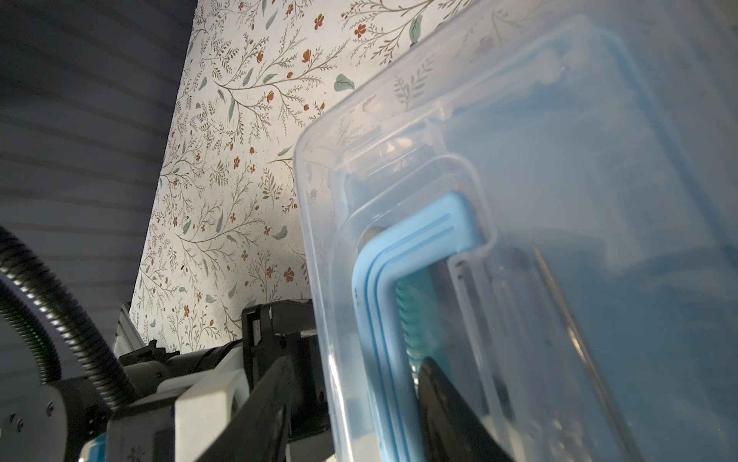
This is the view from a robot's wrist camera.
Input: What distance is the handle seen at (423, 227) from the camera at?
a. 0.098 meters
b. 0.055 meters
Output: a. 0.098 meters
Input: is the point at (51, 167) behind the point at (226, 265) depth-wise
a. No
b. Yes
Output: b. Yes
Input: the point at (251, 125) vs the point at (106, 162), which is further away
a. the point at (106, 162)
b. the point at (251, 125)
Output: a. the point at (106, 162)
Input: In terms of distance from the camera, by what margin does the point at (196, 182) exceed the point at (246, 201)?
a. 0.088 meters
b. 0.055 meters
Output: a. 0.088 meters
Input: how far away is the point at (256, 32) from the camera in this shot
a. 0.772 meters
b. 0.397 meters
Output: b. 0.397 meters
Input: How long would a straight line from the point at (51, 167) to the point at (251, 125) be?
a. 0.124 meters
b. 0.186 meters
c. 0.415 meters
d. 0.278 meters
Output: c. 0.415 meters
